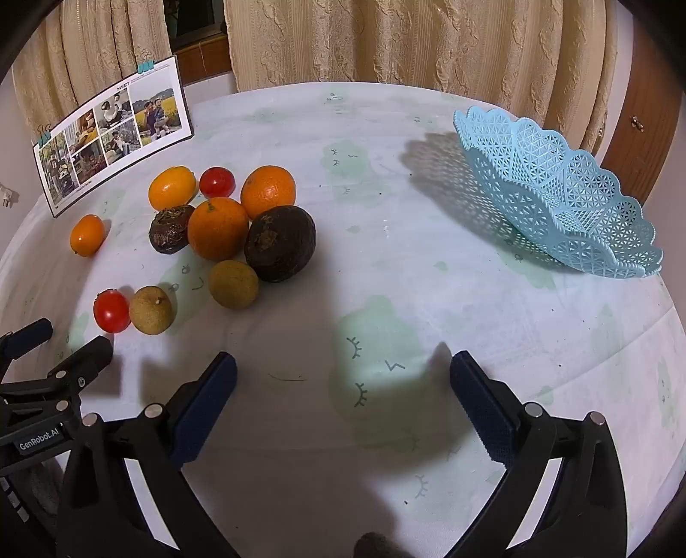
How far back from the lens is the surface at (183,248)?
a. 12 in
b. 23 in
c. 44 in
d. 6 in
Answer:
d
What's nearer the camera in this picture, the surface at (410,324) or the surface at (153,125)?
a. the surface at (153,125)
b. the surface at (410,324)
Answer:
b
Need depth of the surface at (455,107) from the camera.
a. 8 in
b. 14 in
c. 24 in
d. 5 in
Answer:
b
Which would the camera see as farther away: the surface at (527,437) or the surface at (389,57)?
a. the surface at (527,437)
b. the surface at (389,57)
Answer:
b
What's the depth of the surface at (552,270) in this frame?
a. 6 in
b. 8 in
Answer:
a
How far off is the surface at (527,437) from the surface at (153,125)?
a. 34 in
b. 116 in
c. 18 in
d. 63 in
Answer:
c
